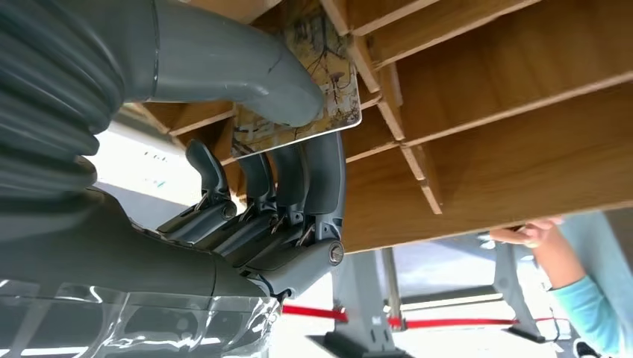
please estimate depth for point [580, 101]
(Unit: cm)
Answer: 15.5 cm
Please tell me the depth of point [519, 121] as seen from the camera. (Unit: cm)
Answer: 16.8 cm
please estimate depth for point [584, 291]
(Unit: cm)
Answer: 64.9 cm
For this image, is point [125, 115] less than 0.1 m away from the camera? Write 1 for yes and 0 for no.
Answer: 0
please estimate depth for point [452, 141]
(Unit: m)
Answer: 0.188 m
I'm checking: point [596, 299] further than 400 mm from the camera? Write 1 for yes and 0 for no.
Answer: 1
